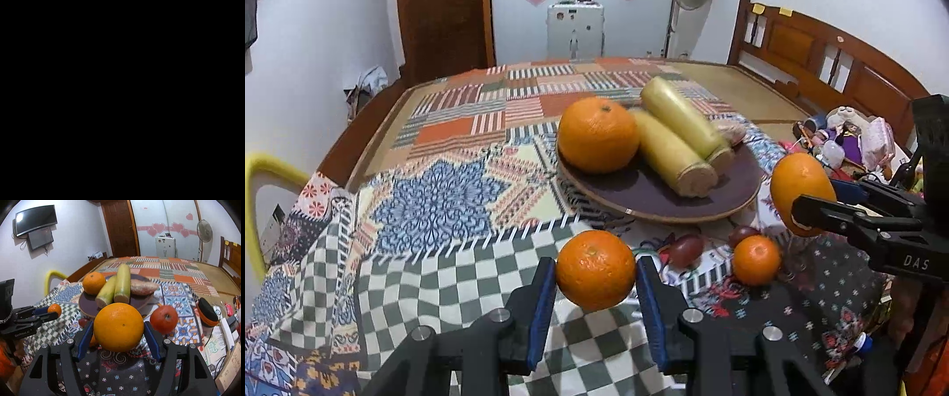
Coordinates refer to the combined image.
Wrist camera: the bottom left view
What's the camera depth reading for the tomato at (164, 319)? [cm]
11.8
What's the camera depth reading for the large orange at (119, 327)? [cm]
9.3
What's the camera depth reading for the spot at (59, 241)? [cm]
106.9
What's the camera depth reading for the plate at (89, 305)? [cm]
21.8
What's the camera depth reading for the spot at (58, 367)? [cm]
11.1
